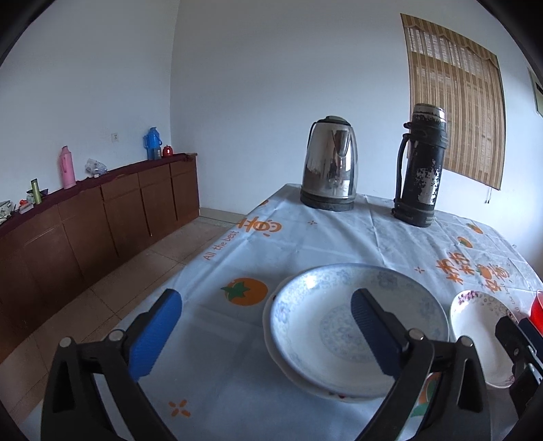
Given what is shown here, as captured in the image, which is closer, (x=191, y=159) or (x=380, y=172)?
(x=380, y=172)

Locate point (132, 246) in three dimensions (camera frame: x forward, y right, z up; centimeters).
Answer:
(160.8, -127.2, -22.3)

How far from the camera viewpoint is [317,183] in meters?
0.535

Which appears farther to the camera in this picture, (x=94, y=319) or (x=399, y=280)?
(x=94, y=319)

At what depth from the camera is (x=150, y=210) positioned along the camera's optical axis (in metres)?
1.759

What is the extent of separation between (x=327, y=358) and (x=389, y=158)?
1.804 m

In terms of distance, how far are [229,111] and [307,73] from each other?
2.840ft

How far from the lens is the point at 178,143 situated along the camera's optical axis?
2.265m

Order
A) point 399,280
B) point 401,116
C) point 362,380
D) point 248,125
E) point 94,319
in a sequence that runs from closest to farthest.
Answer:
point 362,380 < point 399,280 < point 94,319 < point 401,116 < point 248,125

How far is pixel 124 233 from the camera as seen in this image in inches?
59.36

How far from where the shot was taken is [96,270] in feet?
4.055

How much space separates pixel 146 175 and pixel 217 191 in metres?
0.861

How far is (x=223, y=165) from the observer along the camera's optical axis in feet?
7.056

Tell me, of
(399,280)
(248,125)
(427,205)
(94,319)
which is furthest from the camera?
(248,125)

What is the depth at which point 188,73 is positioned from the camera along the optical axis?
6.108 ft

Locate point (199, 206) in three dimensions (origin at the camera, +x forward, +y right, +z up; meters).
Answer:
(2.473, -0.885, 0.172)

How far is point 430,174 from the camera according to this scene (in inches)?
16.25

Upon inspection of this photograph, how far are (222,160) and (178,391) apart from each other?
7.251 ft

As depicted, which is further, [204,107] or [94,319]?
[204,107]

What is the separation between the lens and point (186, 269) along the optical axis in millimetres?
283

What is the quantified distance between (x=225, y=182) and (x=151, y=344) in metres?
2.251

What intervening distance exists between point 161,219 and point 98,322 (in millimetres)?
1220

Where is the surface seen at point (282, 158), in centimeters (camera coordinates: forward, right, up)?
(189.2, 10.2, 57.9)
